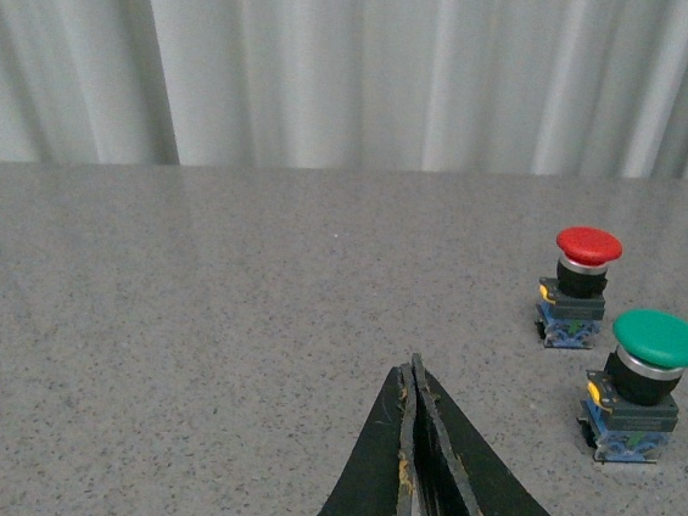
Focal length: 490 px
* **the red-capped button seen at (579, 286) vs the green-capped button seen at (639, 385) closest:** the green-capped button
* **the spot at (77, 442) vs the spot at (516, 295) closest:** the spot at (77, 442)
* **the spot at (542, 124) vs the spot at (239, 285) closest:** the spot at (239, 285)
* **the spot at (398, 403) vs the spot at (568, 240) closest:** the spot at (398, 403)
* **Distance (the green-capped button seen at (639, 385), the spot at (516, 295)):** 6.4 inches
